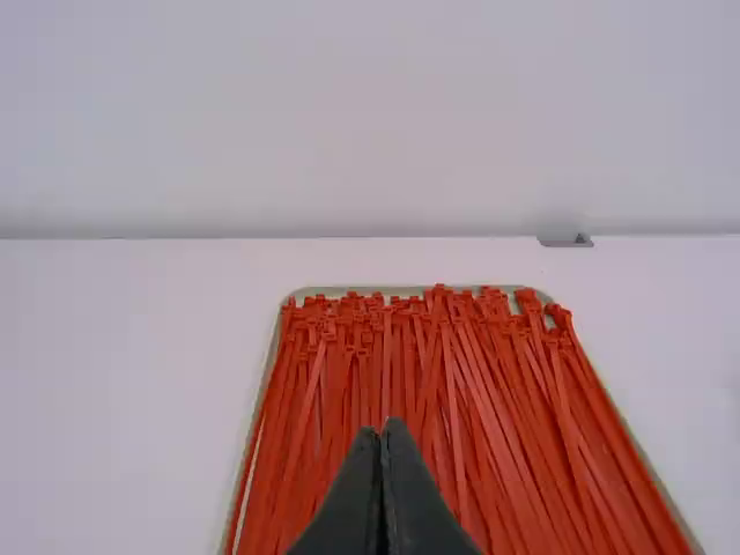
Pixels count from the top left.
how far behind the surface at (116, 470), depth-wise, is the surface at (681, 108)?
23.5 cm
Camera distance of the surface at (189, 175)?
54.1 cm
depth from camera for the surface at (560, 162)
55.2 cm
camera to the surface at (694, 153) distance pls
54.9 cm
Would you say the surface at (372, 239) is behind the surface at (324, 28), depth-wise, from the camera's view?
yep
